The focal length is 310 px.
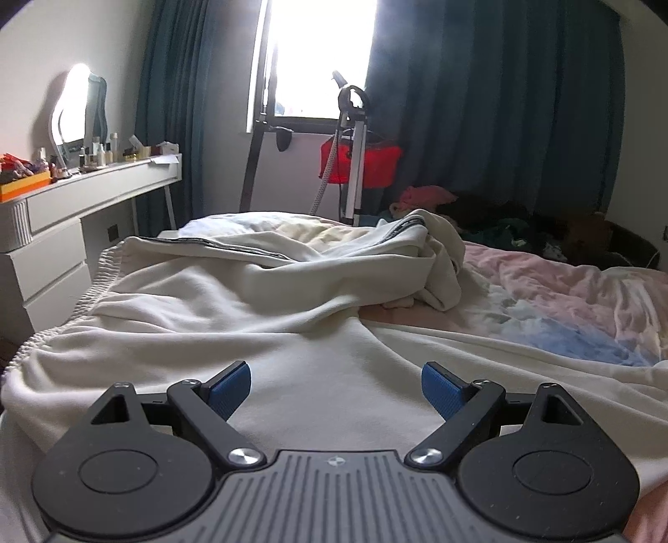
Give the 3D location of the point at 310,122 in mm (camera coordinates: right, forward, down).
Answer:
(-158, 1656, -998)

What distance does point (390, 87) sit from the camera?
142.2cm

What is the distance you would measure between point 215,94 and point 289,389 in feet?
6.438

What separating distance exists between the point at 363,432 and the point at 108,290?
0.364 metres

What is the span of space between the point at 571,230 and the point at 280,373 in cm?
191.0

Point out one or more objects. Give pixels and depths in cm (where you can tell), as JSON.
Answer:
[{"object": "cream zip jacket", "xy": [259, 292], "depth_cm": 39.3}, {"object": "garment steamer", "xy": [356, 158], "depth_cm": 116.0}, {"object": "white dresser", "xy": [52, 256]}]

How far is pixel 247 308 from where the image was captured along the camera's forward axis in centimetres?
37.4

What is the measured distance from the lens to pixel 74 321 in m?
0.266

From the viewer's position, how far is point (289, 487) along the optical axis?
0.170 feet

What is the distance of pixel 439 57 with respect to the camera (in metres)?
1.304

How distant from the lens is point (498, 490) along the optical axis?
4.5 centimetres

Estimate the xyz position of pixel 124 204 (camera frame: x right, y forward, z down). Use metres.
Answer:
(-1.345, 1.590, -0.549)

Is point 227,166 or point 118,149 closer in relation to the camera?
point 118,149

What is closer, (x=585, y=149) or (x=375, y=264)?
(x=375, y=264)

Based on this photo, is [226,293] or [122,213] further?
[122,213]

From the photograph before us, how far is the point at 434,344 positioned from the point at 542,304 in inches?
14.58

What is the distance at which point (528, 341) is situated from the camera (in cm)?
42.7

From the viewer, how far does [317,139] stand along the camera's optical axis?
1.650m
